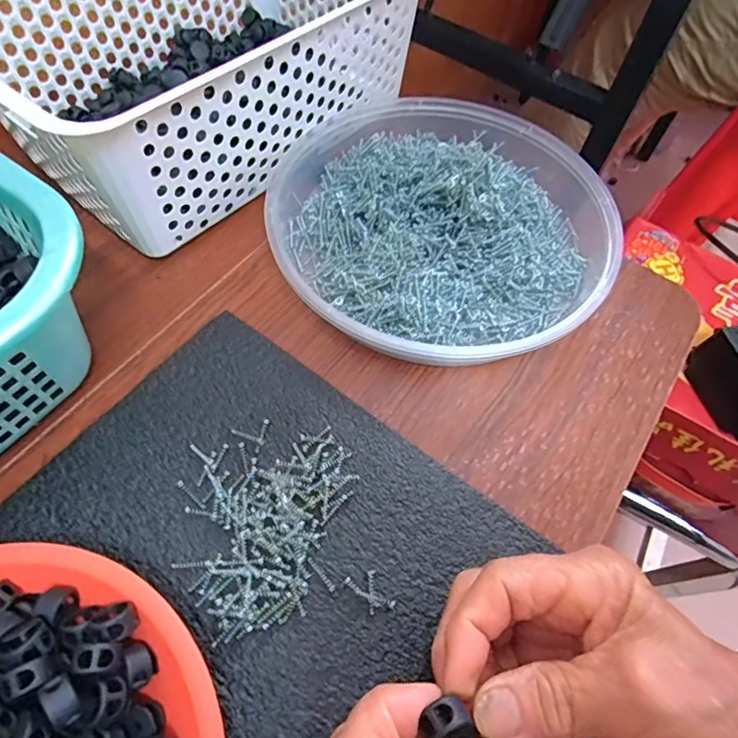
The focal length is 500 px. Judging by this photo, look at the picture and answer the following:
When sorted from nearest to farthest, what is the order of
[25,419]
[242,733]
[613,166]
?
1. [242,733]
2. [25,419]
3. [613,166]

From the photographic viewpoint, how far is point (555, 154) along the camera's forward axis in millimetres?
375

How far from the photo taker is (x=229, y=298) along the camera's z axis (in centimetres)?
33.9

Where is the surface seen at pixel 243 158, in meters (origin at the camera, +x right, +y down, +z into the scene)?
(-0.085, -0.142, 0.336)

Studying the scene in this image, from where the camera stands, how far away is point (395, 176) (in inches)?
13.78

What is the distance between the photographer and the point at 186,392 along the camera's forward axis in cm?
29.1

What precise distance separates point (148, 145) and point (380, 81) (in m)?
0.210

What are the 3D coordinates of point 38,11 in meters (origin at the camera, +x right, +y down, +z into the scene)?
(-0.239, -0.258, 0.359)

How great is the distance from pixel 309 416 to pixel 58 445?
14.4 centimetres

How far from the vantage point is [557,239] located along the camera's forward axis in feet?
1.205

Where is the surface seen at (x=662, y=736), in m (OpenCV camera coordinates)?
(0.091, 0.114, 0.155)

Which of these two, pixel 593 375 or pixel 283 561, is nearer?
pixel 283 561

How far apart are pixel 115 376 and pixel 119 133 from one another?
138mm

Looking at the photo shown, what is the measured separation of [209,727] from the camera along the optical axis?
0.194 m

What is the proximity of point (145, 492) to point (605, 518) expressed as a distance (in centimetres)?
25.1

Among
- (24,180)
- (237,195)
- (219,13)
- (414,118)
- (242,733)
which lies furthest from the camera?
(219,13)

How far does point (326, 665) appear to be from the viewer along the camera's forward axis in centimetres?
22.7

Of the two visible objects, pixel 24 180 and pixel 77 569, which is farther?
pixel 24 180

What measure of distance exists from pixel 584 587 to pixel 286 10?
53.7 cm

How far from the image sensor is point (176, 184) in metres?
0.309

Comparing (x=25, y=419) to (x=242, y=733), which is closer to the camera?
(x=242, y=733)

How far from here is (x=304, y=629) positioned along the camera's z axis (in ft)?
0.768

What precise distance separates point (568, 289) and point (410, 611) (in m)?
0.232
